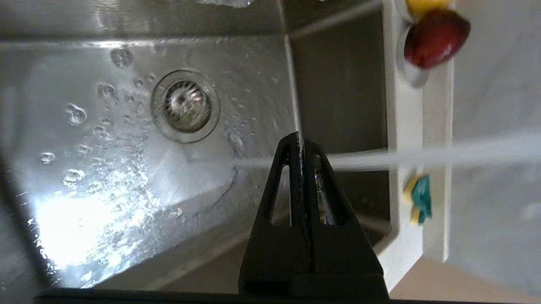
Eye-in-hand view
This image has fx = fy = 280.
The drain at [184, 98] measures 0.12 metres across.
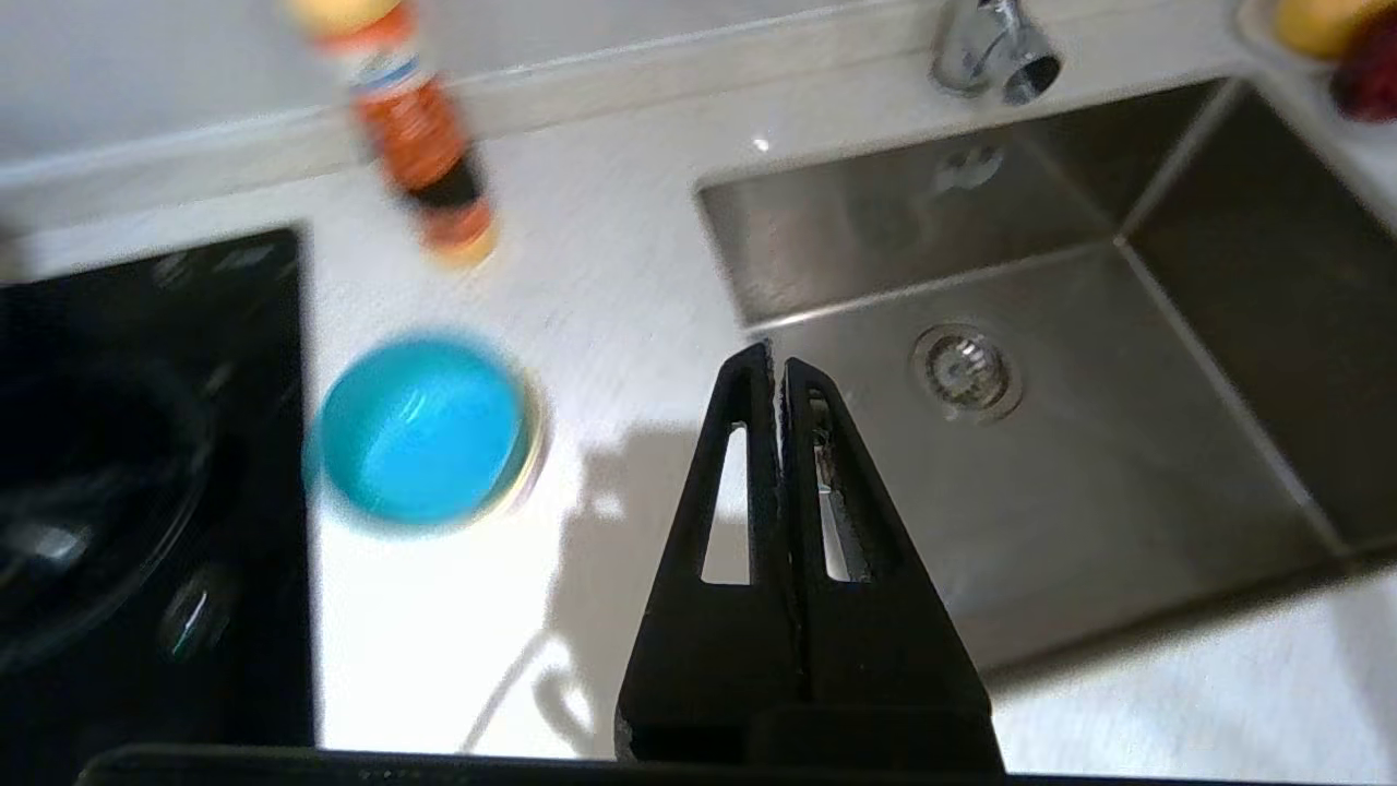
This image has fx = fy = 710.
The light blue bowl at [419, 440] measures 0.12 metres across.
